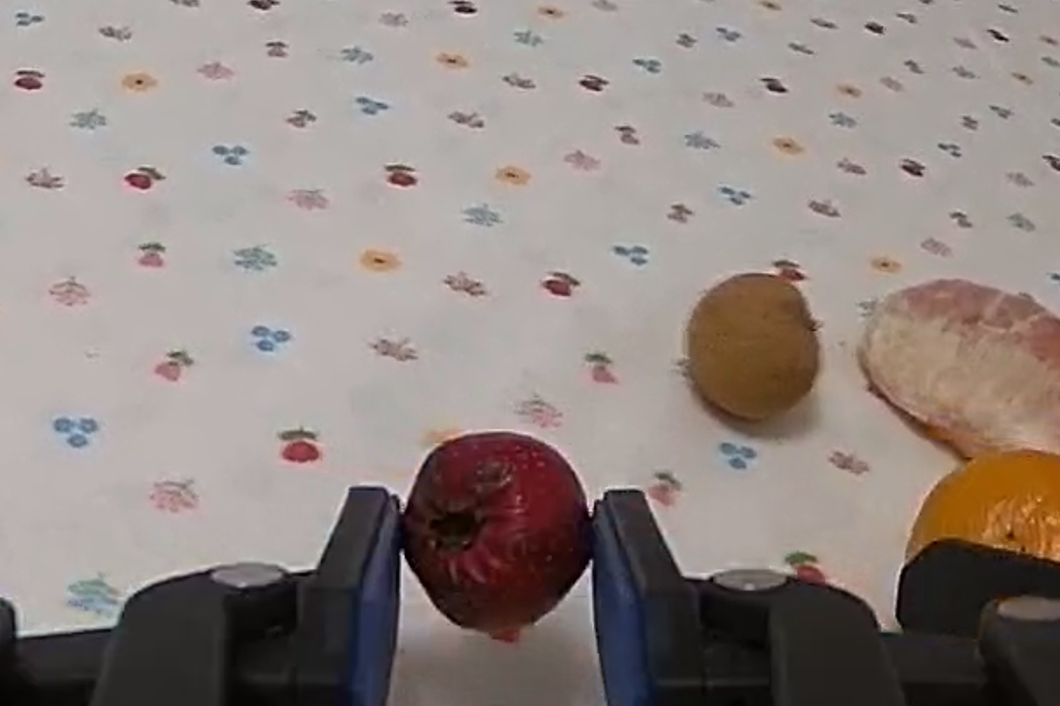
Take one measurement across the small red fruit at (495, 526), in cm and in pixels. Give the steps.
Physical size: about 2.6 cm
Edges: (495, 431), (495, 640)
Size in pixels = 640 - 431 = 209 px
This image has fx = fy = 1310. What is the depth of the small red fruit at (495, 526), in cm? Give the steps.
Distance = focal length * physical size / size in pixels = 1310 * 2.6 / 209 = 16.3 cm
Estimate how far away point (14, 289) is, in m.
0.23
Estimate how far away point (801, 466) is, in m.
0.24
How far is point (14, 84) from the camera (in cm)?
28.2
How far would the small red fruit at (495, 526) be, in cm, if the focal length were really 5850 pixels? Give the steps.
Distance = focal length * physical size / size in pixels = 5850 * 2.6 / 209 = 72.8 cm
